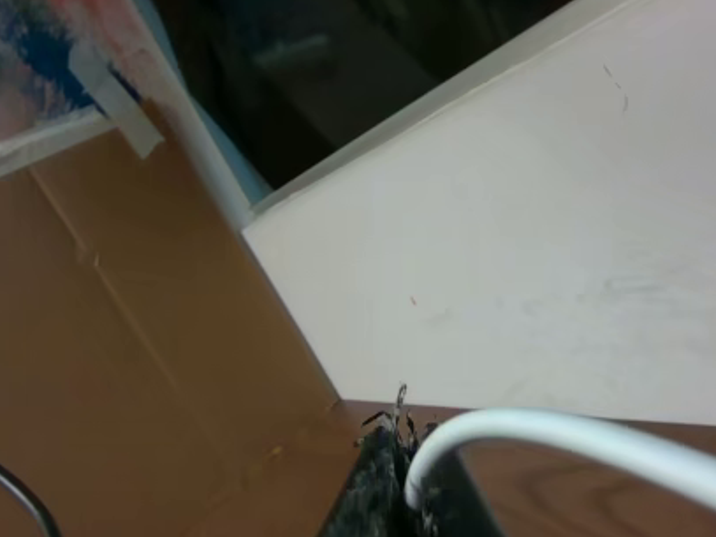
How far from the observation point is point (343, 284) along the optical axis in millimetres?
834

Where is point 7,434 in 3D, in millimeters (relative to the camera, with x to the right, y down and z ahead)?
(-460, 218, 781)

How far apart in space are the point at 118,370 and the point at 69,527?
21.6 cm

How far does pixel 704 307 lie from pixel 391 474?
44.5 centimetres

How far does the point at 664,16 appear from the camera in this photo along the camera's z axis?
1.180 ft

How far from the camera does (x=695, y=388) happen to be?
1.548ft

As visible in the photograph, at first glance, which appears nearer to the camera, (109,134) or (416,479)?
(416,479)

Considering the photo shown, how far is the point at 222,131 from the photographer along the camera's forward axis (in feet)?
3.274

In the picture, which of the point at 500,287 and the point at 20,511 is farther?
the point at 20,511

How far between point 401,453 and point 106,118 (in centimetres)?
95.6

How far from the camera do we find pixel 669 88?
1.237 ft

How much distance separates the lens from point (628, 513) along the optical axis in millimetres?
442

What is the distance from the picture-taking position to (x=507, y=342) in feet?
2.052

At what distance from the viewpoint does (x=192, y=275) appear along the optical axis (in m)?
0.941

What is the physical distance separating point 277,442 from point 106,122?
0.581 m

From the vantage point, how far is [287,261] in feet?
3.052

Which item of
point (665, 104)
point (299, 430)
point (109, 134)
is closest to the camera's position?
point (665, 104)

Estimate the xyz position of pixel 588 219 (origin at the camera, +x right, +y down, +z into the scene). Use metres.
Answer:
(0.197, -0.042, 0.473)

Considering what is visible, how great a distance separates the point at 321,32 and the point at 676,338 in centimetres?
58.9

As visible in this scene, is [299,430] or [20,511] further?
[299,430]

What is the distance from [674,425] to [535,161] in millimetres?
275

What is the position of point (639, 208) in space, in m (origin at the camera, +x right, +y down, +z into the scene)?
(0.222, -0.047, 0.434)

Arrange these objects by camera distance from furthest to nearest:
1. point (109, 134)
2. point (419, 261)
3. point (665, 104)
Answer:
point (109, 134) > point (419, 261) > point (665, 104)
